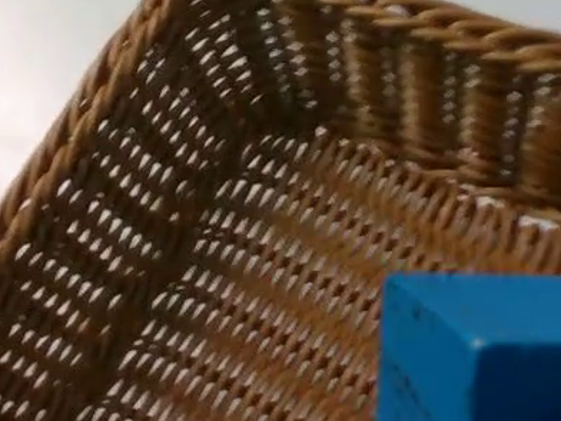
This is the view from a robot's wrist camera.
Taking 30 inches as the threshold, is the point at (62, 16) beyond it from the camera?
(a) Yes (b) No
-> b
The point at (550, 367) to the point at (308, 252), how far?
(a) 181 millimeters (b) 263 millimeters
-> b
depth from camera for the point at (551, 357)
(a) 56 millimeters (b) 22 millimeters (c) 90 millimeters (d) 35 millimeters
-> c
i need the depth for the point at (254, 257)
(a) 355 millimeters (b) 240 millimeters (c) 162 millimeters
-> a
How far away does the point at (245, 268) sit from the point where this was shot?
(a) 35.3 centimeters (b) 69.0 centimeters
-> a
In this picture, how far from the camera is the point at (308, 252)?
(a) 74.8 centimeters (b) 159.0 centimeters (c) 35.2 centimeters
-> c
